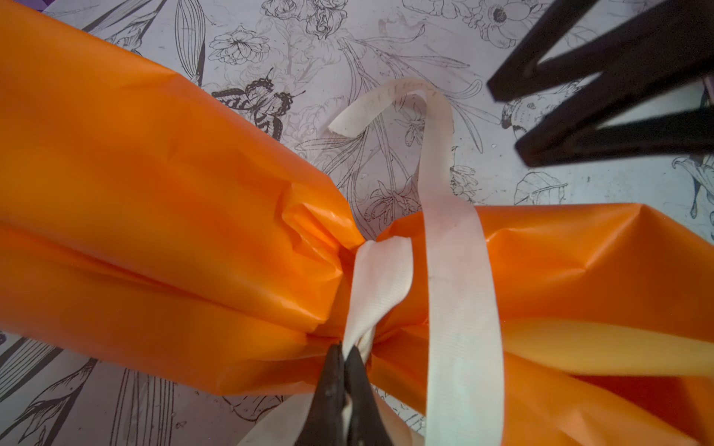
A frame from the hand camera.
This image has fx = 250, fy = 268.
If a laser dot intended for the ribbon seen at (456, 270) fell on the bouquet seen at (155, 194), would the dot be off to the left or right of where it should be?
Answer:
left
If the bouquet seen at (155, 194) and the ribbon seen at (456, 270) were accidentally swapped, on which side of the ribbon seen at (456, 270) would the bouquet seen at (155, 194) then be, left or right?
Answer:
right
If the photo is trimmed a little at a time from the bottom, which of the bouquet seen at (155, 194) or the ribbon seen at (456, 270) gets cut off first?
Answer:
the ribbon
